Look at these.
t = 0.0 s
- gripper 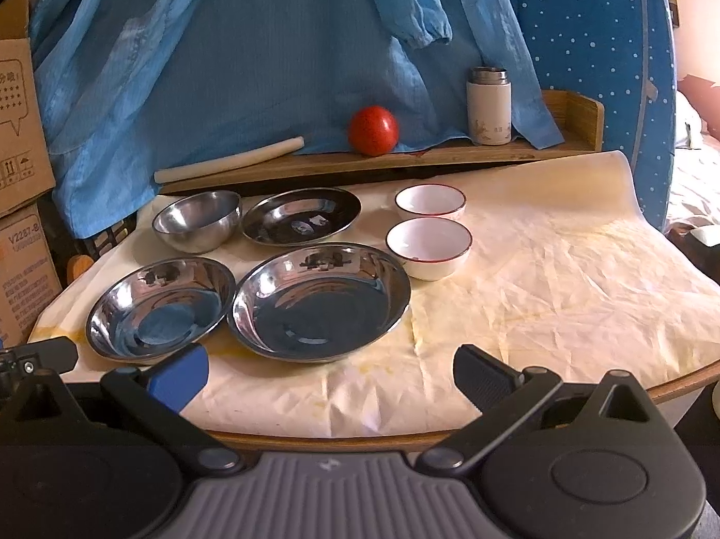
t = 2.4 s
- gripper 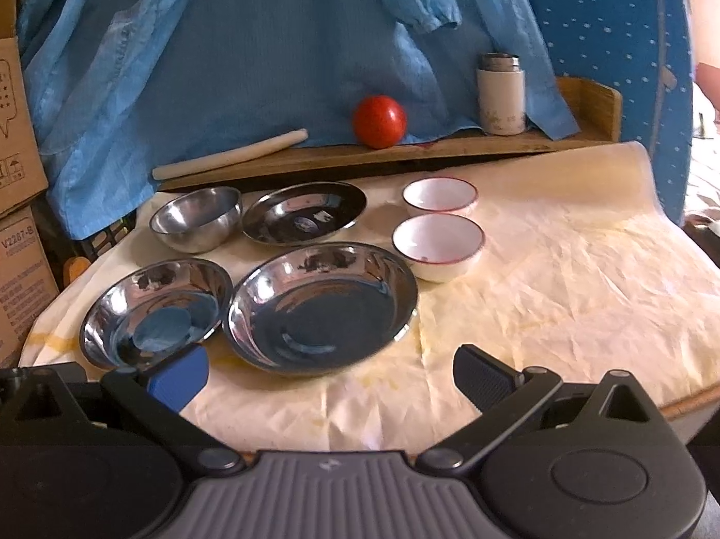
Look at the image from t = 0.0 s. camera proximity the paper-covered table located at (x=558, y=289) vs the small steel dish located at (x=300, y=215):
the paper-covered table
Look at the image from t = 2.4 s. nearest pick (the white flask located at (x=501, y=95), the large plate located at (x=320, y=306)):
the large plate
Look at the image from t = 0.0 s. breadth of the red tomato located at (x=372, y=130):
7 centimetres
